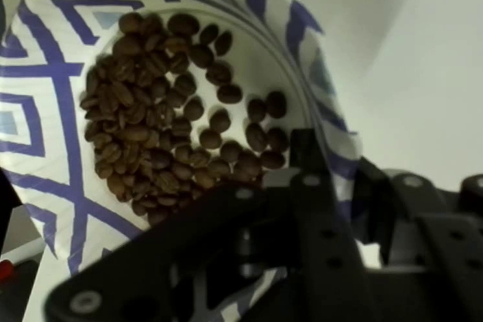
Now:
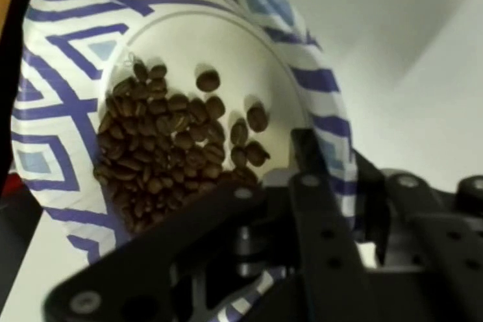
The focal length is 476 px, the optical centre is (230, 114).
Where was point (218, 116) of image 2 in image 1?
hidden
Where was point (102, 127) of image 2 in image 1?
hidden
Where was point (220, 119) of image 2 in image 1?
hidden
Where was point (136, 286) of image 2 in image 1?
on the gripper
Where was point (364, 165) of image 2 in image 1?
on the gripper
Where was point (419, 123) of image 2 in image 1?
hidden
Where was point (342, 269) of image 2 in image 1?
on the gripper
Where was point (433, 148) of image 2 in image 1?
hidden
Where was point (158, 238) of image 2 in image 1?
on the gripper
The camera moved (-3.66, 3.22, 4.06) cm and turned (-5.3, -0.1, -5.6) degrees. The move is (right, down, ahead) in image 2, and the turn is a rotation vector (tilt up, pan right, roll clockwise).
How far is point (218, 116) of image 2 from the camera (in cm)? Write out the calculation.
Same point in image 1: hidden, so can't triangulate
Depth by eye ≈ 20.2 cm
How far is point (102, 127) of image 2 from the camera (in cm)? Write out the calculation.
Same point in image 1: hidden, so can't triangulate
Depth by eye ≈ 21.7 cm
